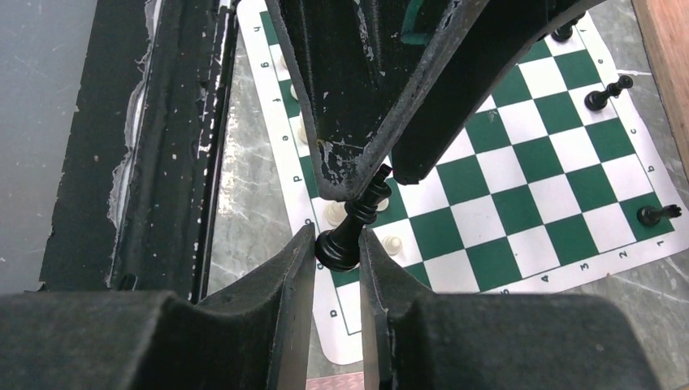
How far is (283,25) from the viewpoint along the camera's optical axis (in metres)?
0.093

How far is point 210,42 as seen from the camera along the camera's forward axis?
318 mm

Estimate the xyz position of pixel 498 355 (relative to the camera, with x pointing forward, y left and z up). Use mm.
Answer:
(30, -13, -14)

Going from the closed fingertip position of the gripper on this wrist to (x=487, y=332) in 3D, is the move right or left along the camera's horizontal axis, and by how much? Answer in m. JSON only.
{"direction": "right", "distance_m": 0.018}

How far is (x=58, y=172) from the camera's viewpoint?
0.283m

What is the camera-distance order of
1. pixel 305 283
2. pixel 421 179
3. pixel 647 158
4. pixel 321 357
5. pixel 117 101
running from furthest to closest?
pixel 647 158 → pixel 117 101 → pixel 321 357 → pixel 421 179 → pixel 305 283

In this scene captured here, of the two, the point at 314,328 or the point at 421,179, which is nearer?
the point at 421,179

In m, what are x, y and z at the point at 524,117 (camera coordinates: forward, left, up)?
(0.320, -0.158, 0.069)

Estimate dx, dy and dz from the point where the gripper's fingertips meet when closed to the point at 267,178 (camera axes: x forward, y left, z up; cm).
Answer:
(14.6, 6.4, 3.1)

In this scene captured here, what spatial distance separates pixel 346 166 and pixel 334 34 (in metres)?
0.036

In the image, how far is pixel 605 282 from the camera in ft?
0.959

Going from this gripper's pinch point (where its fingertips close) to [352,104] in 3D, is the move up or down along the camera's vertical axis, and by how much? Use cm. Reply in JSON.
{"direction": "up", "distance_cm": 4.3}

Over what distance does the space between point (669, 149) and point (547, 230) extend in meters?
0.151

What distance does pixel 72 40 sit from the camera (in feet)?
1.015

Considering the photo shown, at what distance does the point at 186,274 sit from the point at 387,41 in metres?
0.252

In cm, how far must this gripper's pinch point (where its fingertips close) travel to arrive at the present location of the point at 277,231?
14.7

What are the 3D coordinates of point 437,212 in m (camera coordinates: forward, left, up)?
(0.295, -0.073, -0.016)

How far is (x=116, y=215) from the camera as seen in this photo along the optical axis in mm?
277

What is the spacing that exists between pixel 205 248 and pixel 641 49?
1.475 ft

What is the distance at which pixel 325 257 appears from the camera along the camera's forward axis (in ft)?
0.452

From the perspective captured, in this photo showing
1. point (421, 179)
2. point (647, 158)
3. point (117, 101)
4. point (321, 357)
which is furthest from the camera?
point (647, 158)

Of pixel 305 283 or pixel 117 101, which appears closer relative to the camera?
pixel 305 283

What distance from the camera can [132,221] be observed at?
10.99 inches

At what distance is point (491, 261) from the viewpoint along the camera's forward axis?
0.949 ft

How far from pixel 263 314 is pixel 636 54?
440 millimetres

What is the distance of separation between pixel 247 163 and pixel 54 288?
17.0cm

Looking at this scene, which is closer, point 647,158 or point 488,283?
point 488,283
